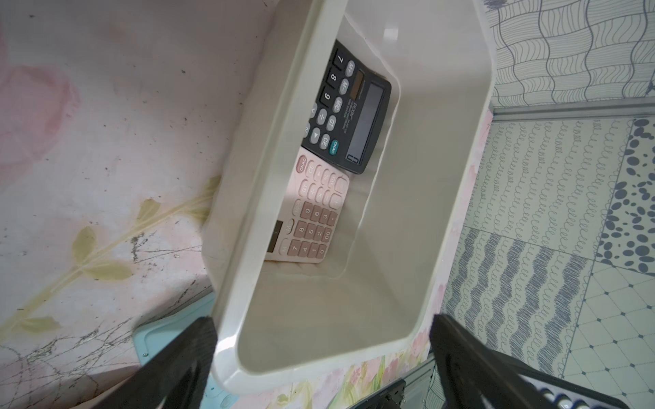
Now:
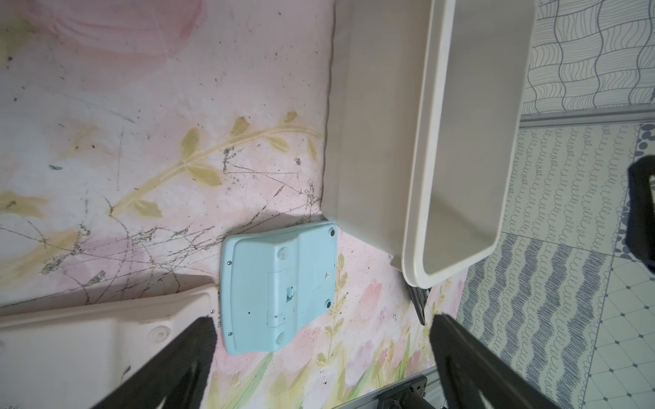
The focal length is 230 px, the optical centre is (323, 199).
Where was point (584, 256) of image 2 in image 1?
[565, 259]
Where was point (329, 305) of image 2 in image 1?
hidden
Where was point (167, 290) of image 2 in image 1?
[82, 394]
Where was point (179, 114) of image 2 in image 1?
[62, 218]
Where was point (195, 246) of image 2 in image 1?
[111, 343]
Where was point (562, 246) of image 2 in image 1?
[544, 249]
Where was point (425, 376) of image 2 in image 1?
[403, 380]
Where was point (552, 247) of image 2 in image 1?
[534, 250]
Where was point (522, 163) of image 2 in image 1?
[509, 160]
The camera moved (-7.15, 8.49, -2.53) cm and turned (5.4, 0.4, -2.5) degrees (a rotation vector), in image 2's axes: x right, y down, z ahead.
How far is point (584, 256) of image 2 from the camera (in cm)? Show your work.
Same point in image 1: (565, 259)
Lens distortion: small
Without the rotation = (565, 259) rotated by (-5.4, -0.4, 2.5) degrees = (566, 293)
Disparity in y = 293 - 256 = 37 px
Pixels from centre = 293 - 199 = 94 px
Depth = (focal length × move down - pixels from centre × move ahead) / disparity = (230 × 8.49 - 94 × (-2.53)) / 37 = (1952.7 - (-237.82)) / 37 = 2190.52 / 37 = 59.2 cm
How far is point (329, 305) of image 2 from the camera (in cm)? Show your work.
Same point in image 1: hidden, so can't triangulate
Estimated depth ≈ 30.7 cm
